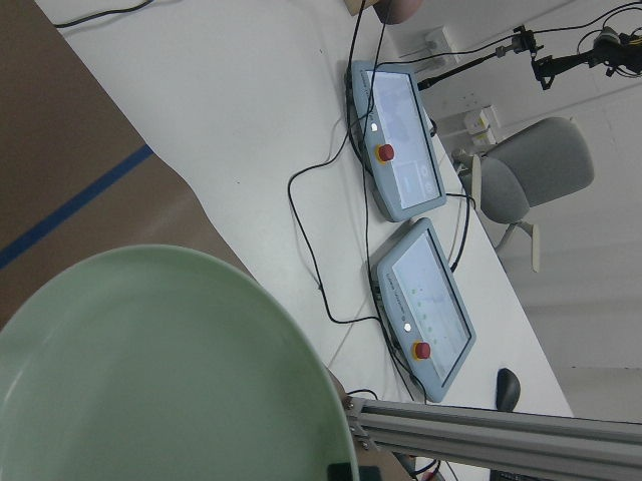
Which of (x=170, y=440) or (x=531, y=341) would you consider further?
(x=531, y=341)

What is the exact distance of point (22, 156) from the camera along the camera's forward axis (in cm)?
34.7

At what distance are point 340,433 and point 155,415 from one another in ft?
0.265

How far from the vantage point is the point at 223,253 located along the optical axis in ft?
1.532

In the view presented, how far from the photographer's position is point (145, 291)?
0.210m

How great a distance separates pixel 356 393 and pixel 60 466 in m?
0.573

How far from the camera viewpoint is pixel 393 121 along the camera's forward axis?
0.889 metres

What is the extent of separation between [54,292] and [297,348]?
0.351ft

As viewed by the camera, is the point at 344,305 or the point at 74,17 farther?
the point at 344,305

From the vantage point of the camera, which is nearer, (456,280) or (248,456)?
(248,456)

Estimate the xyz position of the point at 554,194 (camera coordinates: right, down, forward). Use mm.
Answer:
(928, -193, 1861)

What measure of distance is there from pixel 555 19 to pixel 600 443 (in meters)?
2.182

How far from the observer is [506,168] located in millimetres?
1771

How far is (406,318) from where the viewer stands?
81.9cm

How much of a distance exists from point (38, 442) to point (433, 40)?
97.12 inches

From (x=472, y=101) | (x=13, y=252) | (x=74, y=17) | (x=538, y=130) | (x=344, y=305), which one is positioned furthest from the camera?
(x=472, y=101)

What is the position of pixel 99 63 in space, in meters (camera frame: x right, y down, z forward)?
(-0.240, -0.195, 0.504)

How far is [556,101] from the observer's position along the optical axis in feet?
7.496

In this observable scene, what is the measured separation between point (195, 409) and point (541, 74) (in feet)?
3.607

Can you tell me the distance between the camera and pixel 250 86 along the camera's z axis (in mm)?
667

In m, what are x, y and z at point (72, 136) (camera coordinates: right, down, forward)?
(-0.201, -0.086, 0.377)

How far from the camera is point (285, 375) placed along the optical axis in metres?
0.207

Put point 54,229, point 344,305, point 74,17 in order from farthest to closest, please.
point 344,305, point 74,17, point 54,229
